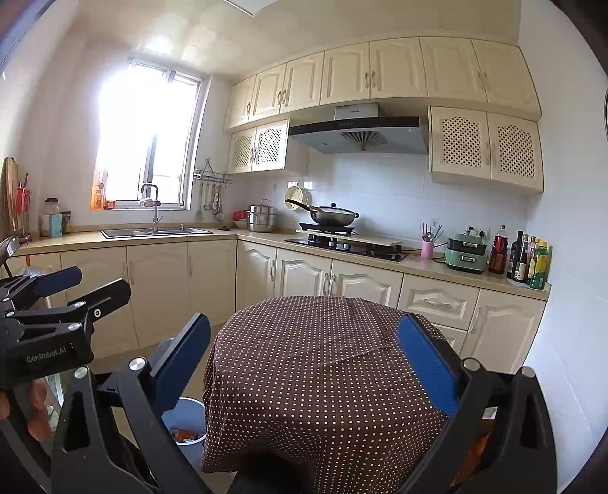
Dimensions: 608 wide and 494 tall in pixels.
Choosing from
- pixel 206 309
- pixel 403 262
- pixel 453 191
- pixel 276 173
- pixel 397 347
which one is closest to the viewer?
pixel 397 347

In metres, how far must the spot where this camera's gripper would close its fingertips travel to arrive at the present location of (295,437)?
0.28

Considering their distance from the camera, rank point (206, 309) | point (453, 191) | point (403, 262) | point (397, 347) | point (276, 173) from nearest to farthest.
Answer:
point (397, 347) → point (403, 262) → point (453, 191) → point (206, 309) → point (276, 173)

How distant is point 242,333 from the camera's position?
48.5cm

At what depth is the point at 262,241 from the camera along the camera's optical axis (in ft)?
5.15

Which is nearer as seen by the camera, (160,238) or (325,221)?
(160,238)

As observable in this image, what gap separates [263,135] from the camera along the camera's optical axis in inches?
73.52

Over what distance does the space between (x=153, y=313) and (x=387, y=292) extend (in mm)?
1371

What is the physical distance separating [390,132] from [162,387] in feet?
4.75

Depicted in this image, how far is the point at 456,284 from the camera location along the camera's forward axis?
90.8 cm

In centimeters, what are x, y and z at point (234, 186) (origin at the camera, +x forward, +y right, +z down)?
(224.4, -69.2, -62.7)

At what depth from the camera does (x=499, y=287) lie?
78.3 cm

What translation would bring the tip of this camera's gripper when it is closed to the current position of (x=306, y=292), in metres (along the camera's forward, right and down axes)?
(1.264, 0.024, 0.228)

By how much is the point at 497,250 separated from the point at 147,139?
2.67 meters

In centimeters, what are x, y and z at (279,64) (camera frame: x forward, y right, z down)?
(157.9, -20.7, -161.0)

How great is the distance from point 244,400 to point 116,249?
3.817 feet

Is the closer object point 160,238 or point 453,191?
point 160,238

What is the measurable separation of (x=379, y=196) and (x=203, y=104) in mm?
1791

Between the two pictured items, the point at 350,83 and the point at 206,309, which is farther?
the point at 206,309

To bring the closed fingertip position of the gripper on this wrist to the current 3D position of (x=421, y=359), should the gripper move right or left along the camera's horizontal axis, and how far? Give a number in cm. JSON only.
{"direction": "right", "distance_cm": 5.3}

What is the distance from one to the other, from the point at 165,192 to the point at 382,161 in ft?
6.09

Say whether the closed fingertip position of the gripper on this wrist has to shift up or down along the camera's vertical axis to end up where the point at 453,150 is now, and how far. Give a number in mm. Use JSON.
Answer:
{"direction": "up", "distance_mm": 599}

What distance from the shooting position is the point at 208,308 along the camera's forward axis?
156.6 cm

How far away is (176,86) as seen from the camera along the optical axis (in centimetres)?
160.6

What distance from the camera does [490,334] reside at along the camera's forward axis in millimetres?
803

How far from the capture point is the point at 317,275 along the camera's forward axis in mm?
1344

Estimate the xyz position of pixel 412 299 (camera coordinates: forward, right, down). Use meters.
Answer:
(1.041, 0.536, 0.251)
